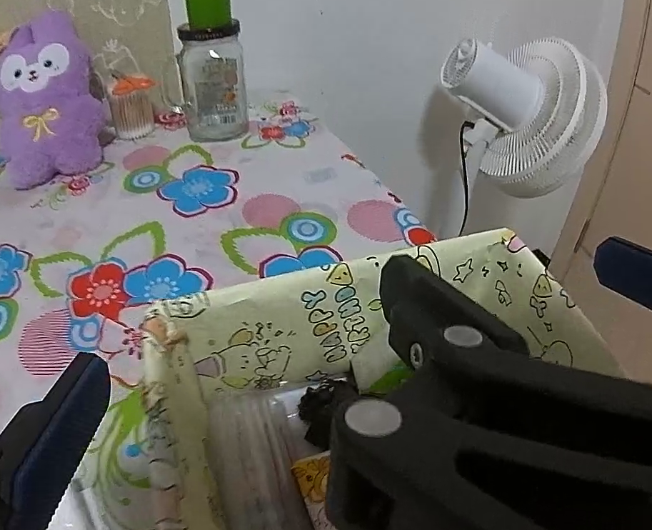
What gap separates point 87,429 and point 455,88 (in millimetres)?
669

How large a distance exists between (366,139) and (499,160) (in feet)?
0.805

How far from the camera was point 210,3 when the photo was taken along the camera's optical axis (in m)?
0.406

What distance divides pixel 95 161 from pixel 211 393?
36.8cm

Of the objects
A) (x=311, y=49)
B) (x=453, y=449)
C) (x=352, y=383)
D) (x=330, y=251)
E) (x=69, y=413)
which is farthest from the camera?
(x=311, y=49)

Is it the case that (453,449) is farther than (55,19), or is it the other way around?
(55,19)

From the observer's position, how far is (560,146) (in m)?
0.575

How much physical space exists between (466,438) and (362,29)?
708 mm

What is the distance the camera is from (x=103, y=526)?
0.188 m

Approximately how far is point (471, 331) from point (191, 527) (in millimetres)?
113

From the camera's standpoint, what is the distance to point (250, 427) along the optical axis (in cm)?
21.0

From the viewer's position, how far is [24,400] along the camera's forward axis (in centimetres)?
23.9

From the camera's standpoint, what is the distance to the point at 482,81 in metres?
0.593

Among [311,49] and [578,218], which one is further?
[578,218]

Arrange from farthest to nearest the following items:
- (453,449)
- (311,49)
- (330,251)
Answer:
(311,49) > (330,251) > (453,449)

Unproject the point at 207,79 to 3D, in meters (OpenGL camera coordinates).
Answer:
(-0.130, 0.208, -0.450)

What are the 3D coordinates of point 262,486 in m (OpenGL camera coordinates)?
(-0.027, -0.105, -0.188)

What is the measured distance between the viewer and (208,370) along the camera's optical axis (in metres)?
0.212

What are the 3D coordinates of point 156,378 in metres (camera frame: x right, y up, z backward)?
(-0.063, -0.044, -0.155)

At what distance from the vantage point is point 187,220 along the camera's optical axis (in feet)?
1.287

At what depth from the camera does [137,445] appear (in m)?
0.231

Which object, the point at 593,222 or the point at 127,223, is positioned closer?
the point at 127,223

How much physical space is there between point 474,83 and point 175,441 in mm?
629
